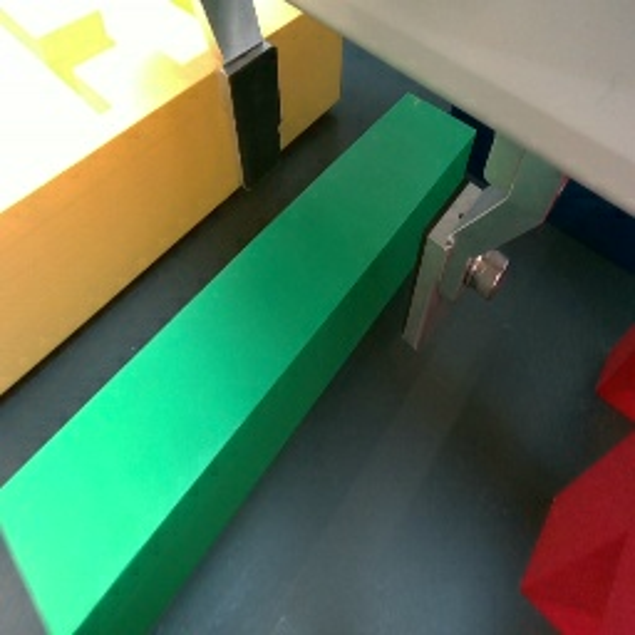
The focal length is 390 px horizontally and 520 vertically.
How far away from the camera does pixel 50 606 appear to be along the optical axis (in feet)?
0.283

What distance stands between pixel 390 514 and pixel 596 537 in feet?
0.191

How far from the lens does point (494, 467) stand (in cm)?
14.0

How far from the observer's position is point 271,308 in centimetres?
12.6

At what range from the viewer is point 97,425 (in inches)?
4.19

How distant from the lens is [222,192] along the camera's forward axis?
0.646 feet

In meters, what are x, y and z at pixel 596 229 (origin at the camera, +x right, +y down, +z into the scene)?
(0.140, -0.032, 0.187)

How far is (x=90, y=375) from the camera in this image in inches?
6.10

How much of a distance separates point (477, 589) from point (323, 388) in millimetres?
72

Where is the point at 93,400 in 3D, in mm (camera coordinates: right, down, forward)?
(-62, 18, 110)

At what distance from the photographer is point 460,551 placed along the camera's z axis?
0.127 meters

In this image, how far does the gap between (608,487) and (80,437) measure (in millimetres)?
141

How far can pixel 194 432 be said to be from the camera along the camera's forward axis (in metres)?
0.106

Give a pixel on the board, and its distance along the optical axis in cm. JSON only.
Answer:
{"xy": [100, 164], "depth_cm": 14.1}

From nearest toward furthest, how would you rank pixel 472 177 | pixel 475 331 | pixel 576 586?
pixel 576 586 < pixel 475 331 < pixel 472 177

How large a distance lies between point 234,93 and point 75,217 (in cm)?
6.8

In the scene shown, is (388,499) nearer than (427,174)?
Yes

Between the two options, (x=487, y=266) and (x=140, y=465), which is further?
(x=487, y=266)
